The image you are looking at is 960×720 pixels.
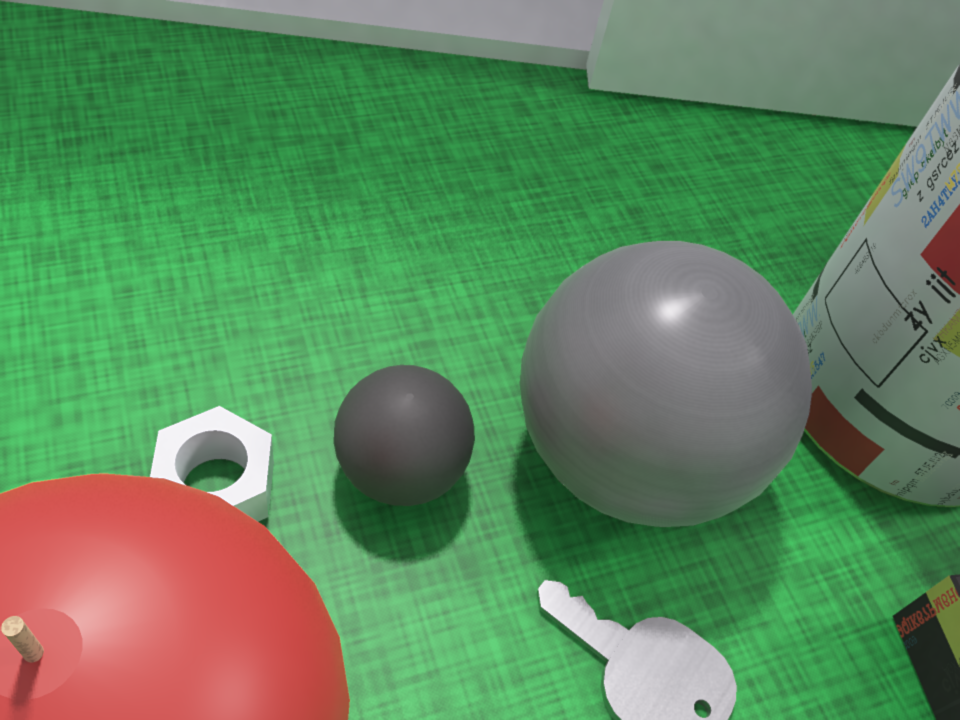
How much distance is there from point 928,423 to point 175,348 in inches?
7.48

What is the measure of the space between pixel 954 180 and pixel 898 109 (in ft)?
0.547

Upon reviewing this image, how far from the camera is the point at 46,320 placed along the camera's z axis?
242mm

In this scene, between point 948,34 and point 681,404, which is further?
point 948,34

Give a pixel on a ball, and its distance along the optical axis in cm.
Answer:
(404, 435), 20.1 cm

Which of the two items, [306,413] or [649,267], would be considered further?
[306,413]

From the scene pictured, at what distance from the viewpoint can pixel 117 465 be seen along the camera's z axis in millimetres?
221

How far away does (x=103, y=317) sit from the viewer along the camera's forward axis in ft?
0.804

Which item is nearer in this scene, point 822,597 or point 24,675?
point 24,675

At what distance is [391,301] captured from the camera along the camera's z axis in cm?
26.2

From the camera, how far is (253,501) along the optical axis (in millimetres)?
208

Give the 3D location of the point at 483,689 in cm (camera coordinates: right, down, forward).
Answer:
(0.1, 7.3, 20.2)

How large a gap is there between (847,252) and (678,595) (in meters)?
0.095

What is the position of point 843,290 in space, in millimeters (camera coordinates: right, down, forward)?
(90, -17, 228)

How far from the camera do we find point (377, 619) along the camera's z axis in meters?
0.208

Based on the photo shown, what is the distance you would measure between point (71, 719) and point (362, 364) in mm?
140

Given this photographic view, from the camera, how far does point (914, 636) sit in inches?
8.55

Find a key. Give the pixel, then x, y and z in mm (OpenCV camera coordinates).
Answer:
(646, 662), at (38, 68, 207)

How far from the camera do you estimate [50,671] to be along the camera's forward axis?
11.9cm
